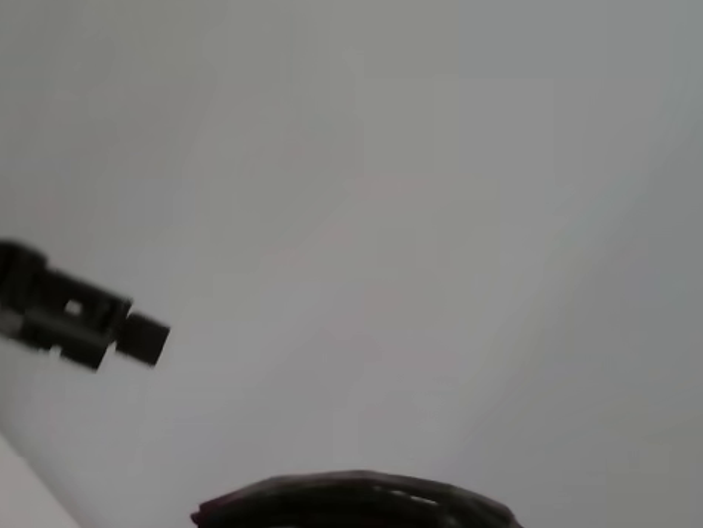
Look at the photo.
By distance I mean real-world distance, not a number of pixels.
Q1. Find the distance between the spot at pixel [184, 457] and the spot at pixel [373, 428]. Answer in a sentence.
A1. The real-world distance between the spot at pixel [184, 457] and the spot at pixel [373, 428] is approximately 16.4 cm.

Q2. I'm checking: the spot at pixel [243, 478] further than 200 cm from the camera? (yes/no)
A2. no

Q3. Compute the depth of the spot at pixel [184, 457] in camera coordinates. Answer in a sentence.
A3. In this image, the depth of the spot at pixel [184, 457] is roughly 65.5 cm.

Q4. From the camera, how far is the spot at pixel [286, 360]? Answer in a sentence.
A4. The range from the camera to the spot at pixel [286, 360] is 62.9 cm.

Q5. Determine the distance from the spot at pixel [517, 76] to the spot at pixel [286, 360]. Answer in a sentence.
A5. The distance separating the spot at pixel [517, 76] and the spot at pixel [286, 360] is roughly 25.0 cm.

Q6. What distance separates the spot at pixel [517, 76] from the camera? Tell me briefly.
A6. The spot at pixel [517, 76] sits 59.3 cm from the camera.

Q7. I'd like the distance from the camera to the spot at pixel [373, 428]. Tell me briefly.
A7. The depth of the spot at pixel [373, 428] is 56.8 cm.

